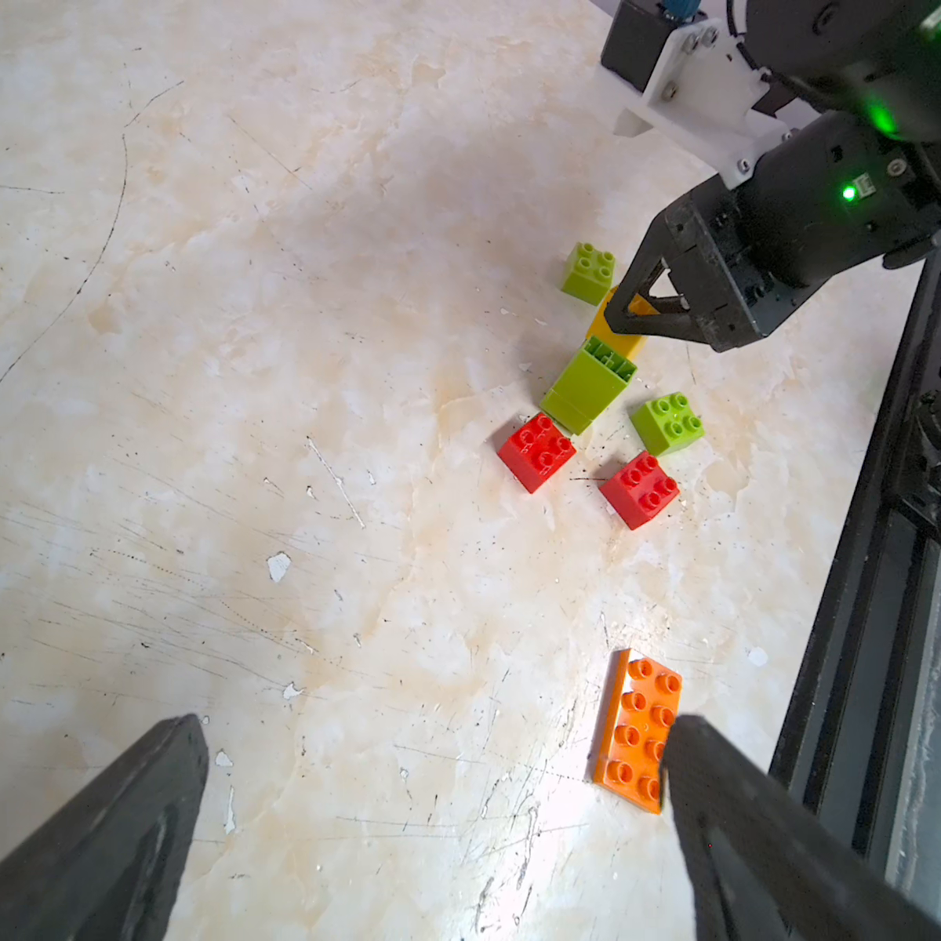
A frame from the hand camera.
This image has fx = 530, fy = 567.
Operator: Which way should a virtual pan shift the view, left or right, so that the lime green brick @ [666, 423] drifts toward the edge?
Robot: Left.
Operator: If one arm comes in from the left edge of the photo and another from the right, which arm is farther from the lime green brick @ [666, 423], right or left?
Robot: Left.
